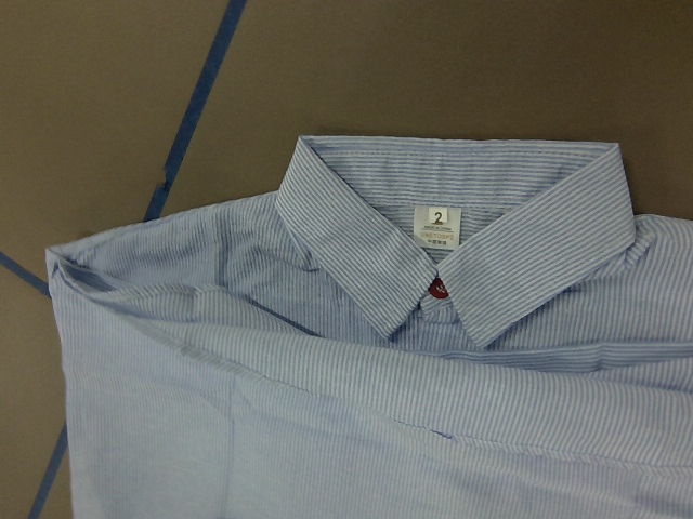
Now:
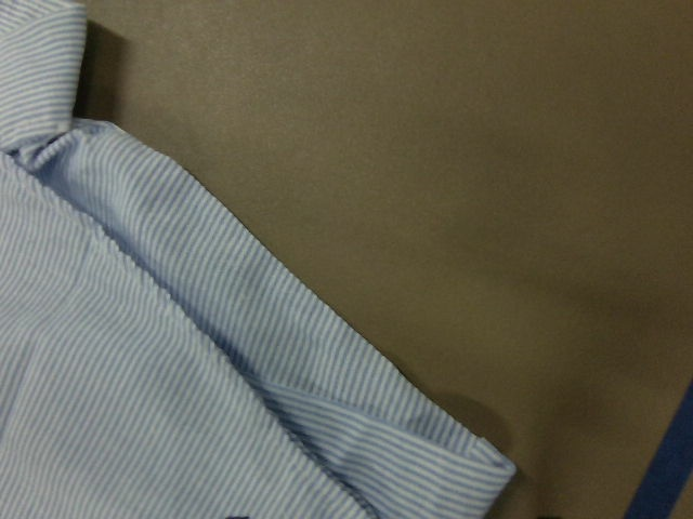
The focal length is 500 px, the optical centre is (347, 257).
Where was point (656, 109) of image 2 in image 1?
out of view
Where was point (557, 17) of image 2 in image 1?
out of view
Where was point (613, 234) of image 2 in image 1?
out of view
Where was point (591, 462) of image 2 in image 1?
out of view
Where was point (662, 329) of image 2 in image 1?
out of view
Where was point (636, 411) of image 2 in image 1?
out of view
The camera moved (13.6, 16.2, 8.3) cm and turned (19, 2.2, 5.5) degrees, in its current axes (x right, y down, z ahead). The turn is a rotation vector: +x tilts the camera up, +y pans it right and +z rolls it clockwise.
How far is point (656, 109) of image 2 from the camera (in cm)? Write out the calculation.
In image 1: out of view, so can't triangulate
Estimated depth ~ 14.4 cm
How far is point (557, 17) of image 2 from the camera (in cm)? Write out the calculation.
In image 1: out of view, so can't triangulate
Estimated depth ~ 15.1 cm
